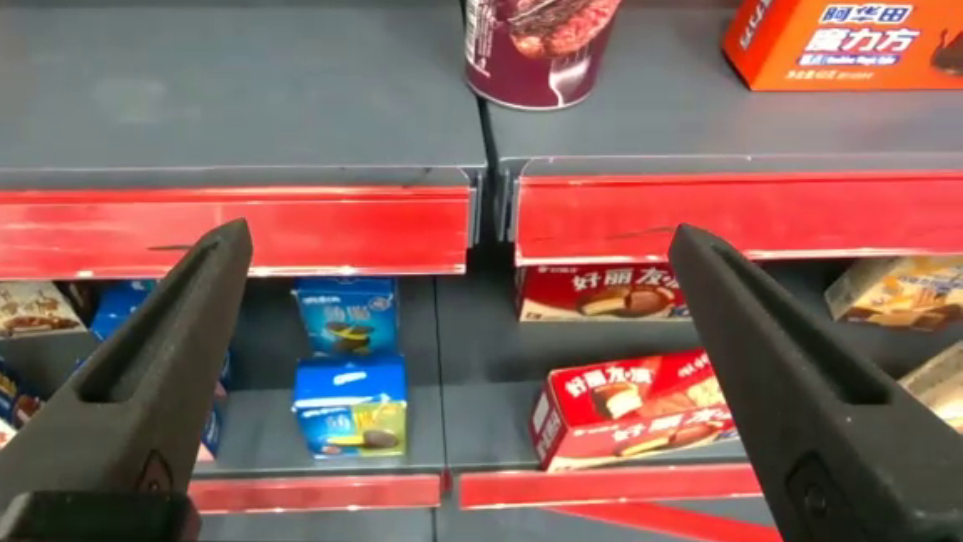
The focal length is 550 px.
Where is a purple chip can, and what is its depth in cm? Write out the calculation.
Pixel: (544, 22)
Edge pixels: (465, 32), (609, 32)
Span in pixels = 609 − 465 = 144 px
True span ≈ 6.3 cm
Distance = focal length × true span ÷ span in pixels = 550 × 6.3 ÷ 144 = 24.1 cm
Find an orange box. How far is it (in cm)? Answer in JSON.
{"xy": [853, 22], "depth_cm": 24.1}
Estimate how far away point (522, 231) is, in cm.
24.6
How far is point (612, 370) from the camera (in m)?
0.51
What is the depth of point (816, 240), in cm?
25.2
